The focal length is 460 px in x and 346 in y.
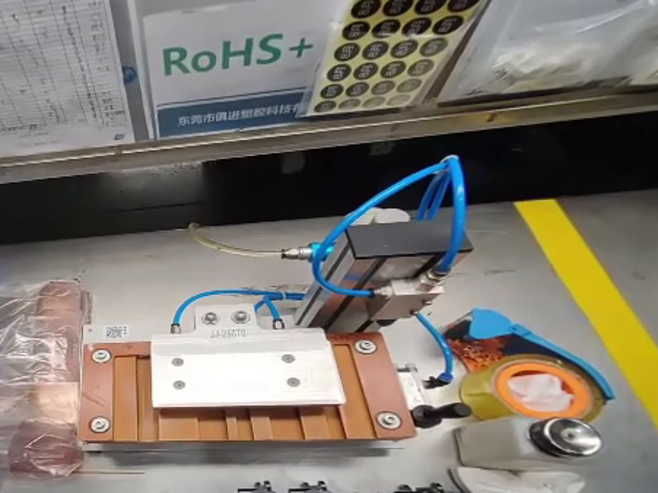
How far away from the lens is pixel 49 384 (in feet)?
1.409

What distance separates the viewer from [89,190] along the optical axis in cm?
160.0

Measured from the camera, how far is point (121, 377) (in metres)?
0.409

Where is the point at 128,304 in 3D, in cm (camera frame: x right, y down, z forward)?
(-23.8, 8.8, 56.0)

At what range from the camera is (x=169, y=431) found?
0.386 m

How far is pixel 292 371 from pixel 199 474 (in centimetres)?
19.5

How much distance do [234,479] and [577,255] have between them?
559 millimetres

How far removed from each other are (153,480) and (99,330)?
0.236m

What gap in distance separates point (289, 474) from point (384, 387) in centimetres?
16.5

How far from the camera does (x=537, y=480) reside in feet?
1.691

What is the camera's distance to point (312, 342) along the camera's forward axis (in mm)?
461

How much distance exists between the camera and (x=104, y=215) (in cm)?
164.3

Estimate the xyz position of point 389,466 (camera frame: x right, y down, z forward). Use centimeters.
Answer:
(7.3, 30.6, 51.3)

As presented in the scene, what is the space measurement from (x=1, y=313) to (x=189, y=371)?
11.02 inches

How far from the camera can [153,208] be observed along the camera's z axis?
1.741 metres

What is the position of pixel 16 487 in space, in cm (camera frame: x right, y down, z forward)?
(-30.8, 34.1, 37.2)

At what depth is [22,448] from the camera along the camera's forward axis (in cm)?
32.8
